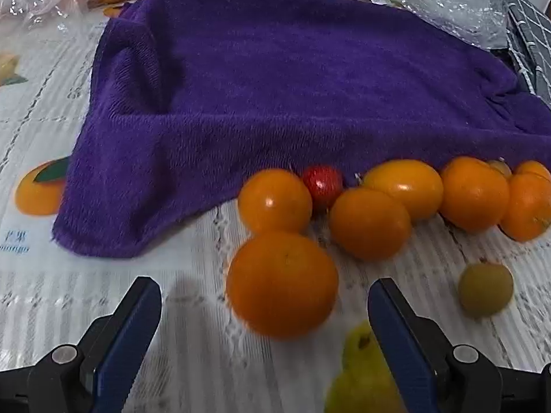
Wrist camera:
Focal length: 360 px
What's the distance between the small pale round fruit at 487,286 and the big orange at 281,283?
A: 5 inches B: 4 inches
B
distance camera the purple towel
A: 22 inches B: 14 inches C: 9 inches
C
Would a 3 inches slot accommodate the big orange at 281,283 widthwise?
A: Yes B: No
A
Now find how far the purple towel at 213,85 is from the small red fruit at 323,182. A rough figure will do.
4 inches
